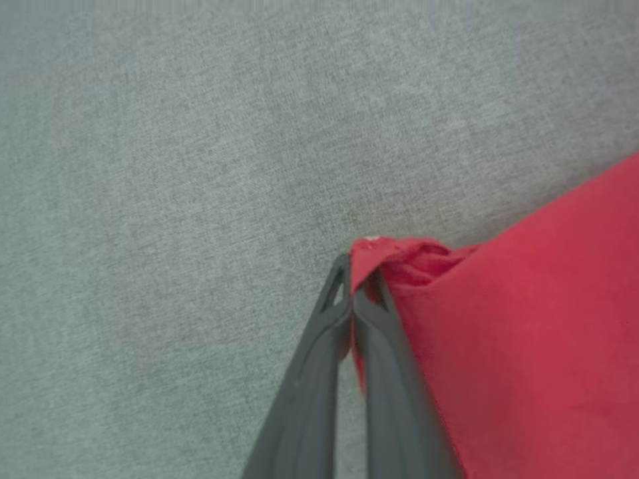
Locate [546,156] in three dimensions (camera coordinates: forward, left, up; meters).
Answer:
(0.111, -0.083, 0.031)

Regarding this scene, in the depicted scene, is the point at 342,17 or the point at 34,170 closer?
the point at 342,17

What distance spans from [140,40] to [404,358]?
0.622ft

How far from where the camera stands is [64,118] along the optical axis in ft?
0.555

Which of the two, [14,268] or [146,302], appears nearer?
[146,302]

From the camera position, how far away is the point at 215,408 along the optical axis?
0.124m

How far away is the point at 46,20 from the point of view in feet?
0.629

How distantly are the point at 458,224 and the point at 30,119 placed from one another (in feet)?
0.708

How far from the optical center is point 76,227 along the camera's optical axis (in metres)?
0.154

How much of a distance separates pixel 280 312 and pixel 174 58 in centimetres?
12.8

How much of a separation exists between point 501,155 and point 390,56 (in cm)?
6.0

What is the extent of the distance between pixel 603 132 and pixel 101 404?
0.225m

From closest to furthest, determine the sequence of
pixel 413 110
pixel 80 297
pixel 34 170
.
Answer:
pixel 413 110, pixel 80 297, pixel 34 170

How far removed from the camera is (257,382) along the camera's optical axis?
0.121 meters

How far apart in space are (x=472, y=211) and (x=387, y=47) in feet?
0.250

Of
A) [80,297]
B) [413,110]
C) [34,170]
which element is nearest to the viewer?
[413,110]

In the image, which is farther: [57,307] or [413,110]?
[57,307]

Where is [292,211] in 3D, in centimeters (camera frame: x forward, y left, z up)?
(12.8, 1.0, 1.1)

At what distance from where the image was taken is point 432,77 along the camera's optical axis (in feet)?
0.412

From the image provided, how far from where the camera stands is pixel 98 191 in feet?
0.503

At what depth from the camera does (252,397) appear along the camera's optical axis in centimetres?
12.1

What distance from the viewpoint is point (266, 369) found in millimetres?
121

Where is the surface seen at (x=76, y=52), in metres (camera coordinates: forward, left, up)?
(0.177, 0.126, 0.097)
